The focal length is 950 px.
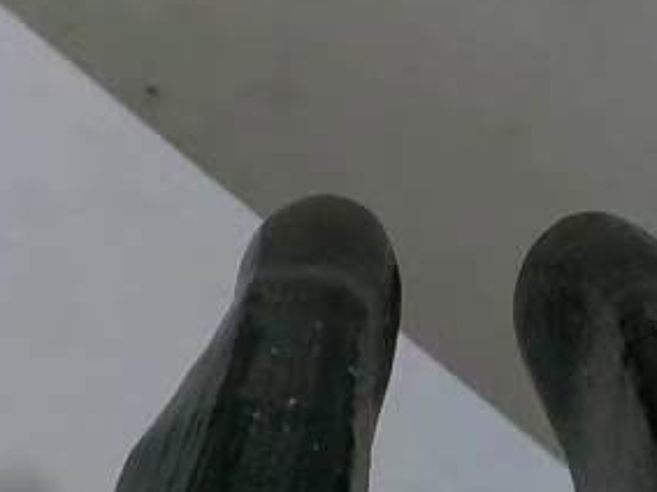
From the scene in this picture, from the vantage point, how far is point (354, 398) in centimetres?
6.8

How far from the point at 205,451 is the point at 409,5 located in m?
0.455

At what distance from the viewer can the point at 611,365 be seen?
0.250ft

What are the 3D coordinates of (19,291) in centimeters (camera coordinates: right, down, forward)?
(-9.0, 1.3, 28.5)

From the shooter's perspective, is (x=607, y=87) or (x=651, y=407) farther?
(x=607, y=87)

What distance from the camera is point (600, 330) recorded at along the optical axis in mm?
79

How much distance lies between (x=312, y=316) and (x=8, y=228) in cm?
25.9

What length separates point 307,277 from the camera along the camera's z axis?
78mm

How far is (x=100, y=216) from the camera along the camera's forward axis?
33.7 cm

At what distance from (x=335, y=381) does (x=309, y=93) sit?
0.492m

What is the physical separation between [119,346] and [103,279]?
3.3cm

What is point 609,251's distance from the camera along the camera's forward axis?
0.284 feet

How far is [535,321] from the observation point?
9.6 centimetres

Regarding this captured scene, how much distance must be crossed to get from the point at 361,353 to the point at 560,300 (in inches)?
1.04

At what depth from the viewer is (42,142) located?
1.201 ft

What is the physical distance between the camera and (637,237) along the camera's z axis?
9.0cm

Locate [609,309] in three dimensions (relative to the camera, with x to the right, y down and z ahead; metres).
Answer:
(0.024, 0.005, 0.078)

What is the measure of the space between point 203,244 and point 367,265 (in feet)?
0.874

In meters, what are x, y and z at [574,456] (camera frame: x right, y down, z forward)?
(0.023, 0.019, 0.088)
